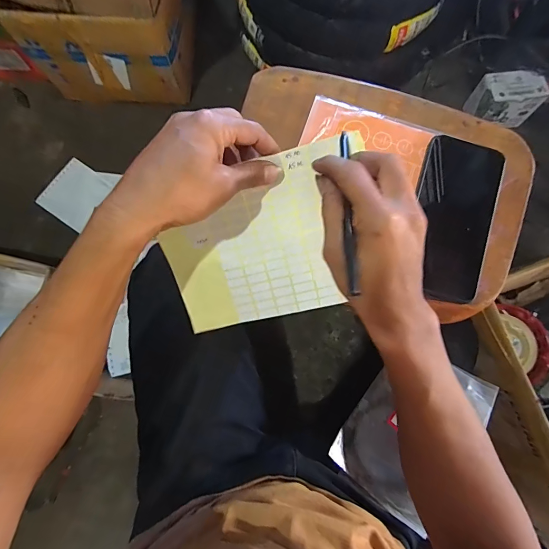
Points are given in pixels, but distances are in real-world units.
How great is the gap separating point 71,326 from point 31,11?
744mm

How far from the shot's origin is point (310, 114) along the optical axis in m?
0.388

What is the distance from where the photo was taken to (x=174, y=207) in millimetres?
254

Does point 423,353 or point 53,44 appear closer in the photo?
point 423,353

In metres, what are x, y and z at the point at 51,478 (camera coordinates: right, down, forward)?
(-0.447, 0.411, 0.749)

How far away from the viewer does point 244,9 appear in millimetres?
807

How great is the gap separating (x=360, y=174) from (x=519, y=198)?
0.228 m

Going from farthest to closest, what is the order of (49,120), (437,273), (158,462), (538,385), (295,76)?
(49,120) > (538,385) > (158,462) > (295,76) > (437,273)

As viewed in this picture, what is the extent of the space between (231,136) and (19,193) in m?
0.849

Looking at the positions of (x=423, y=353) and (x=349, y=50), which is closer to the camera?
(x=423, y=353)

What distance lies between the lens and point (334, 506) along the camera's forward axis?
0.427m

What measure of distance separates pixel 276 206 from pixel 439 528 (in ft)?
1.041

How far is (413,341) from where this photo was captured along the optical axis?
26.8 cm

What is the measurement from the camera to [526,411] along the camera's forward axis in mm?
561

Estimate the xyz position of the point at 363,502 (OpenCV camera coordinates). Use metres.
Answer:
(0.118, 0.301, 0.464)

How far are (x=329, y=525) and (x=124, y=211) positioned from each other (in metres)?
0.393

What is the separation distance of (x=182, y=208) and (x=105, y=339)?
13.0cm

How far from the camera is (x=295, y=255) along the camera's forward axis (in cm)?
35.1

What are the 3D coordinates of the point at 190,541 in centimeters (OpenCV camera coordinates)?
(-9.1, 29.2, 39.6)

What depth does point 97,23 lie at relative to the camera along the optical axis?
719 millimetres

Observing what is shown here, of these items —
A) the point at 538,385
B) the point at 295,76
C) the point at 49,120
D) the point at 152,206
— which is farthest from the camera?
the point at 49,120

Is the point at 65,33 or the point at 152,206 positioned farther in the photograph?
the point at 65,33

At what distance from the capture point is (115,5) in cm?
67.9
